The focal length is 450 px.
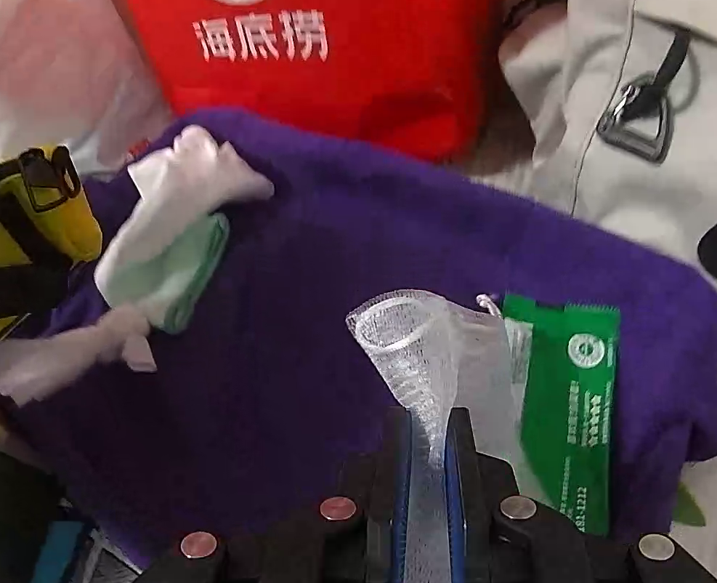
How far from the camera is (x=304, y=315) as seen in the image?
0.689ft

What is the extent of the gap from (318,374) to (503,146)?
0.615 feet

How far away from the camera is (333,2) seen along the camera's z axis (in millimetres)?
184

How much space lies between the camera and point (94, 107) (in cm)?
28.0

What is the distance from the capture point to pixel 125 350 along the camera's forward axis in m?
0.191

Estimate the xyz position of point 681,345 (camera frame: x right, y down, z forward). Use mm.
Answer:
(127, 21, 143)

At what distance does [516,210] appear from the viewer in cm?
19.4

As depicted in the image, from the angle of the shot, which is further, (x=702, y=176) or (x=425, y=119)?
(x=425, y=119)

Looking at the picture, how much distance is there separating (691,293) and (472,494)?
0.146 metres

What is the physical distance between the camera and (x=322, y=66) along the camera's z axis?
0.714ft

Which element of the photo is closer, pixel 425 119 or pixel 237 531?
pixel 237 531

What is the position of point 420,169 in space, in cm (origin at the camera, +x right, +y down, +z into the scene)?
(2.9, -6.1, 21.4)

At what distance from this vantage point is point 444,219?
0.215 meters

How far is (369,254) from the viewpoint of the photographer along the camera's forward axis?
0.738 feet

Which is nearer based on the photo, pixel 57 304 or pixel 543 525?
pixel 543 525

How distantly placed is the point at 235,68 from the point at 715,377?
29.8cm

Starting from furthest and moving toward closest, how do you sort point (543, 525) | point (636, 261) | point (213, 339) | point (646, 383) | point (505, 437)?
point (213, 339) → point (636, 261) → point (646, 383) → point (505, 437) → point (543, 525)

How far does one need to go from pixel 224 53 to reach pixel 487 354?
22.9 centimetres

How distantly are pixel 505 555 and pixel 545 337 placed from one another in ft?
0.440

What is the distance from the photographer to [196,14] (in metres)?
0.218

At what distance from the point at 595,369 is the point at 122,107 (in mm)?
363

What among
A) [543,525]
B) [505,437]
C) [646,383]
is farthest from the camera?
[646,383]

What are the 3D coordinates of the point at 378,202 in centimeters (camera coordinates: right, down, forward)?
(1.0, -4.7, 23.2)
